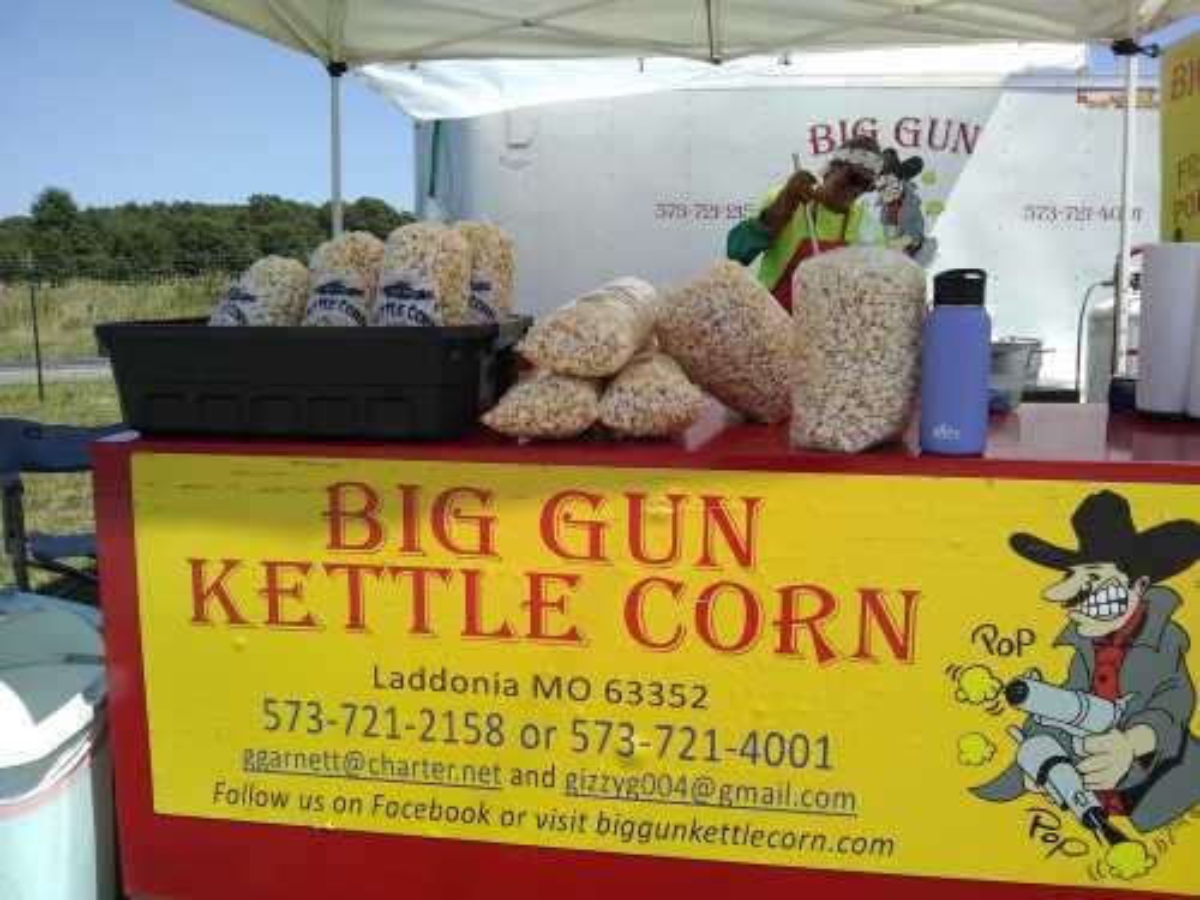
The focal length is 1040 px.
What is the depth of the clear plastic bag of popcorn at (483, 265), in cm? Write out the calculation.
Edges: (481, 222), (496, 322)
Physical span ≈ 16.8 cm
Span in pixels = √((496 − 481)² + (322 − 222)²) = 101 px
Depth = focal length × physical span / span in pixels = 1040 × 16.8 / 101 = 173.0 cm
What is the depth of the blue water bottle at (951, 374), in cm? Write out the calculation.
Edges: (958, 268), (953, 455)
Physical span ≈ 23.8 cm
Span in pixels = √((958 − 953)² + (455 − 268)²) = 187 px
Depth = focal length × physical span / span in pixels = 1040 × 23.8 / 187 = 132.4 cm
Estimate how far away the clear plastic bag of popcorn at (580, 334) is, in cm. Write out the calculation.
Edges: (526, 361), (656, 290)
Physical span ≈ 20.0 cm
Span in pixels = √((656 − 526)² + (361 − 290)²) = 148 px
Depth = focal length × physical span / span in pixels = 1040 × 20.0 / 148 = 140.5 cm
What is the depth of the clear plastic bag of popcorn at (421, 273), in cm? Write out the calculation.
Edges: (421, 222), (421, 326)
Physical span ≈ 15.2 cm
Span in pixels = 326 − 222 = 104 px
Depth = focal length × physical span / span in pixels = 1040 × 15.2 / 104 = 152.0 cm
